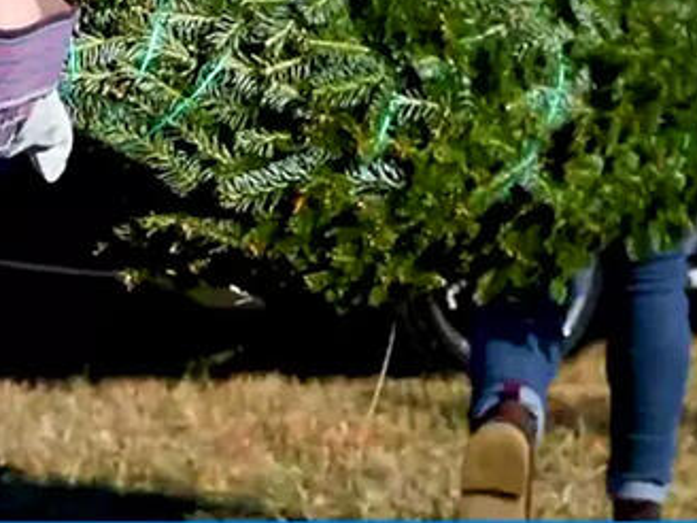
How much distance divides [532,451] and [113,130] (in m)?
1.41

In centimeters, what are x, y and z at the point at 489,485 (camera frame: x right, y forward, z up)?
(22, 317, -34)

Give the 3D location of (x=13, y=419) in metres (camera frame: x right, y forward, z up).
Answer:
(-0.81, 5.05, -0.38)

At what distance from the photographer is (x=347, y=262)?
7.27 ft

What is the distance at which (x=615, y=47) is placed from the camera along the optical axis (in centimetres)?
234

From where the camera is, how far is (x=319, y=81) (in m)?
2.12

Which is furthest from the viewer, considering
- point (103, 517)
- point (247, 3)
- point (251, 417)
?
point (251, 417)

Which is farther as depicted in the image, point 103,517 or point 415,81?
point 103,517

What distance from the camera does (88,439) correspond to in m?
4.82

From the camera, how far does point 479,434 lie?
324 centimetres

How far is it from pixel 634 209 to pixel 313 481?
2.09 metres

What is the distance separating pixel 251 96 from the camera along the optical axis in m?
2.11

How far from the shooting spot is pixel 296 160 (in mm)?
2138

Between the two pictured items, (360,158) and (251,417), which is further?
(251,417)

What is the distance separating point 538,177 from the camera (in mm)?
2327

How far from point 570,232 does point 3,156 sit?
30.2 inches

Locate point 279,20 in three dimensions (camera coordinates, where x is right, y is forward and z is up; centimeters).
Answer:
(-7, 213, 25)

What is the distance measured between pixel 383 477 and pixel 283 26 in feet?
8.04

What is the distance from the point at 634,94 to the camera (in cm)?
236

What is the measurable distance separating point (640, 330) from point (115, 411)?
6.38 ft

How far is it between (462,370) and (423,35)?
3381 millimetres

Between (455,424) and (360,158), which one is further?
(455,424)

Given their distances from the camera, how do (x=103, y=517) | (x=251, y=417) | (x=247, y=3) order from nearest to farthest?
(x=247, y=3) < (x=103, y=517) < (x=251, y=417)
